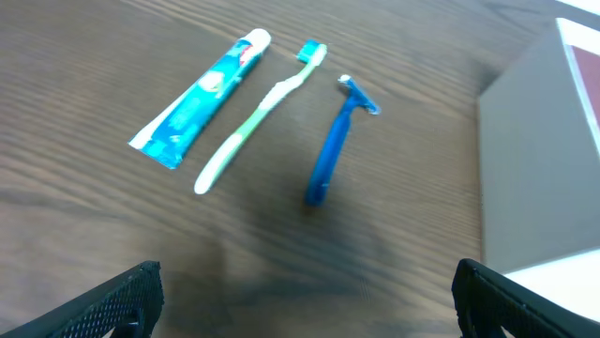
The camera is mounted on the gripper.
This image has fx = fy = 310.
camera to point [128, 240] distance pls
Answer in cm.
Around 17.7 centimeters.

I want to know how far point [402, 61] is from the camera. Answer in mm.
Close to 317 millimeters.

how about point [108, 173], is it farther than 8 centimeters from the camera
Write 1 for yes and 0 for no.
1

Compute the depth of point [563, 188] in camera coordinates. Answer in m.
Looks like 0.168 meters.

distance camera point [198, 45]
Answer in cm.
About 26.5 centimeters.

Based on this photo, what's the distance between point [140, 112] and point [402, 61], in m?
approx 0.253 meters

